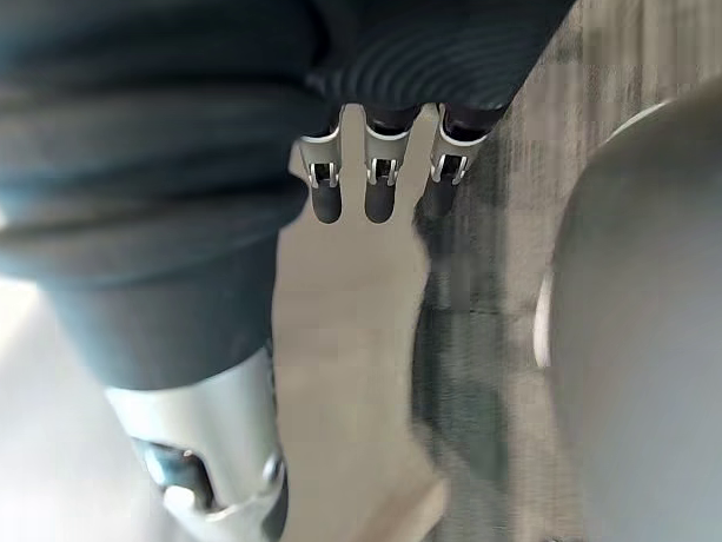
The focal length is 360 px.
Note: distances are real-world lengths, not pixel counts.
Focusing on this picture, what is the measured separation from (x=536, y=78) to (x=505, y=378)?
46.4 centimetres

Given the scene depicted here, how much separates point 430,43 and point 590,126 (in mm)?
592

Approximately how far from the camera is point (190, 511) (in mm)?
76

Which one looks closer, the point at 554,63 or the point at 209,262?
the point at 209,262

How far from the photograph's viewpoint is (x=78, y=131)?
0.145ft

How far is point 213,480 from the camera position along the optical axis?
2.91 inches

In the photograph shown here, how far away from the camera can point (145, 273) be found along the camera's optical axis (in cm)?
5.5

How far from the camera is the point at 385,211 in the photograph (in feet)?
0.560

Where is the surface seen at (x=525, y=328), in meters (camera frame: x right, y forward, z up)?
(0.254, 0.556, -0.089)

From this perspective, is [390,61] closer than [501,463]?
Yes

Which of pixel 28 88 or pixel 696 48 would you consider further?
pixel 696 48

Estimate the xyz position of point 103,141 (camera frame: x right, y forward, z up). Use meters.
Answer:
(-0.033, 0.045, 0.017)

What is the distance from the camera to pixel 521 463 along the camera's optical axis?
1.861ft

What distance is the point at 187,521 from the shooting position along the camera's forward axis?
78mm

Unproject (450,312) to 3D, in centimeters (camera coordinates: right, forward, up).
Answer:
(15.0, 60.0, -7.1)

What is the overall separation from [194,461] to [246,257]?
45 millimetres

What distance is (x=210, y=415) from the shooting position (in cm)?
6.9

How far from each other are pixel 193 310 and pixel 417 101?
0.193ft

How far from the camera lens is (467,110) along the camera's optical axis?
0.104 metres

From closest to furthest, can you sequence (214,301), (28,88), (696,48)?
(28,88) → (214,301) → (696,48)

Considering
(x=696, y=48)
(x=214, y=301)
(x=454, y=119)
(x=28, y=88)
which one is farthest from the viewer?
(x=696, y=48)

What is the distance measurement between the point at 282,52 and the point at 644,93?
2.124ft
